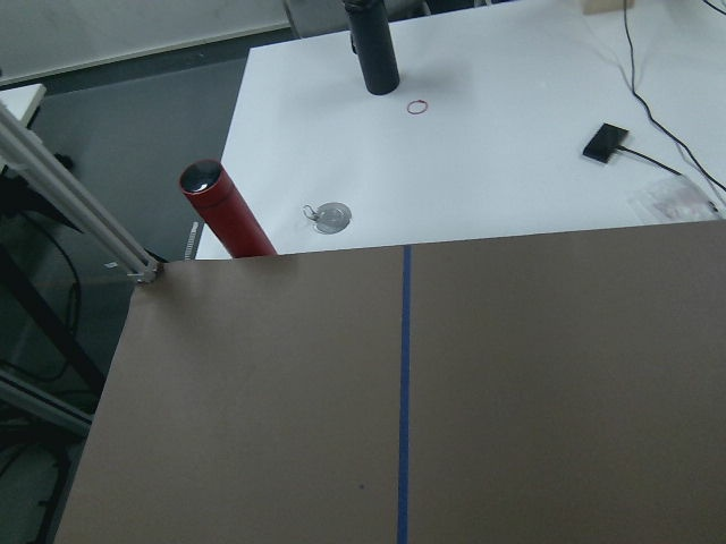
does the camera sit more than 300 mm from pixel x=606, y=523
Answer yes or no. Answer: yes
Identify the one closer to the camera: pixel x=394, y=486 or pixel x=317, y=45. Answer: pixel x=394, y=486
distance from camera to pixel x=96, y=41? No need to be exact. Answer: 2465 mm
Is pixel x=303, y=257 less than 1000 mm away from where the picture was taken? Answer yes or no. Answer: yes
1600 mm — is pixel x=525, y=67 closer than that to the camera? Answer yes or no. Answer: yes
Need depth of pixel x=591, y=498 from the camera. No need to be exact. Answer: 496 mm
